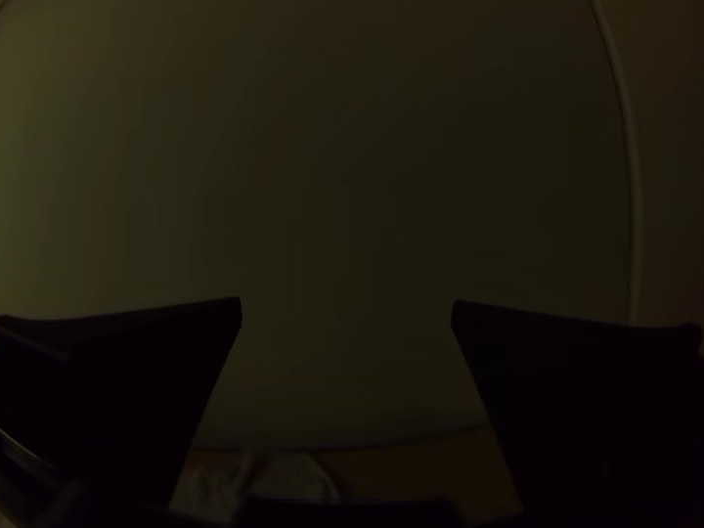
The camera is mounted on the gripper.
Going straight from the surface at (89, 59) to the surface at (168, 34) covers 194 millimeters.
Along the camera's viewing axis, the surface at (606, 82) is 408 millimeters out.
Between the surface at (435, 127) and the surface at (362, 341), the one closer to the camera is the surface at (435, 127).
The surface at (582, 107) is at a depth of 422 millimeters.
